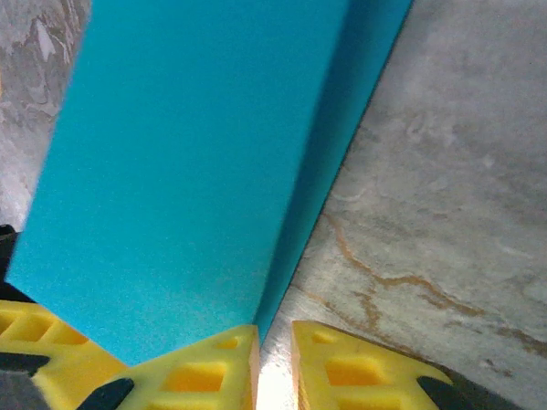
camera-to-surface at <76, 318> distance - 96 mm
the surface at <366, 318> depth (from camera) - 78 mm
distance the surface at <367, 241> to the surface at <213, 277> - 37 mm
depth reading for the surface at <331, 320> - 87 mm
the surface at <367, 241> camera depth - 72 mm
sensor-to-surface at <213, 277> distance - 85 mm
distance camera to the surface at <382, 122> - 62 mm
the surface at <443, 382> camera range - 62 mm
